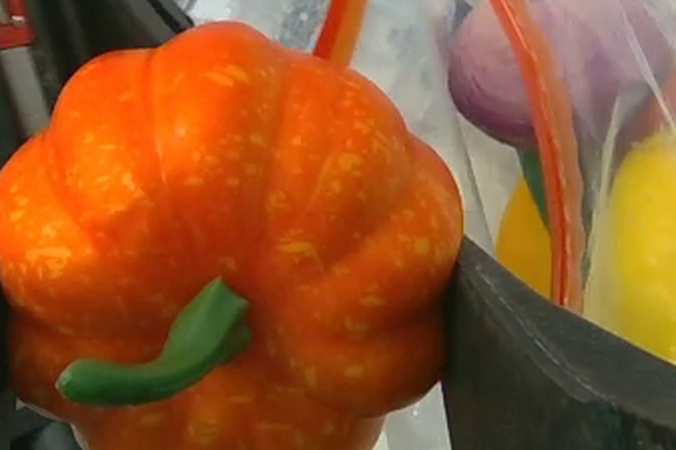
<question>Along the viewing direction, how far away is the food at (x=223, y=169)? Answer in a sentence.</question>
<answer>Relative to the camera, the food at (x=223, y=169) sits at a depth of 10.5 cm.</answer>
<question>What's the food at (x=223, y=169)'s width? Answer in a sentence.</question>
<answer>For the food at (x=223, y=169), the width is 6.6 cm.</answer>
